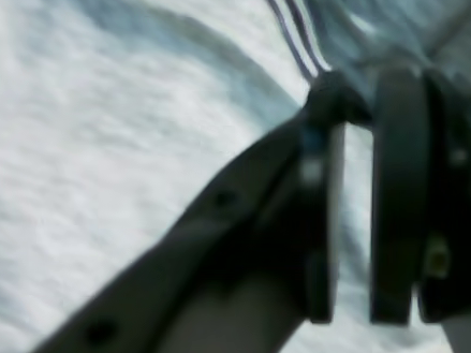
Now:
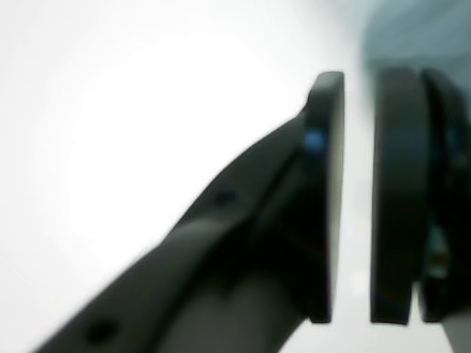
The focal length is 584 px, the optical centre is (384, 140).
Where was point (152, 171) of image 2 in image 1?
[121, 255]
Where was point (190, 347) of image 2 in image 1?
on the gripper
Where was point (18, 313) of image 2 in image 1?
out of view
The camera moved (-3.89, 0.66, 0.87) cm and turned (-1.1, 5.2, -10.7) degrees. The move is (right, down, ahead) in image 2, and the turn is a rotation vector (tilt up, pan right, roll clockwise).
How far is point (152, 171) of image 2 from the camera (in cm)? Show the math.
Same point in image 1: (121, 255)
Lens distortion: small
Corrected for the turn = (121, 255) rotated by (1.1, -5.2, 10.7) degrees = (39, 191)
Disparity in x = 39 - 152 = -113 px
Pixels from centre = 39 - 384 = -345 px
Depth = (focal length × move right - pixels from centre × move ahead) / disparity = (584 × (-3.89) - (-345) × 0.87) / (-113) = (-2271.76 - (-300.15)) / (-113) = -1971.61 / (-113) = 17.4 cm
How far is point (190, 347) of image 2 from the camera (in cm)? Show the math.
Same point in image 1: it moves with the camera, so can't triangulate
Estimated depth ≈ 6.6 cm
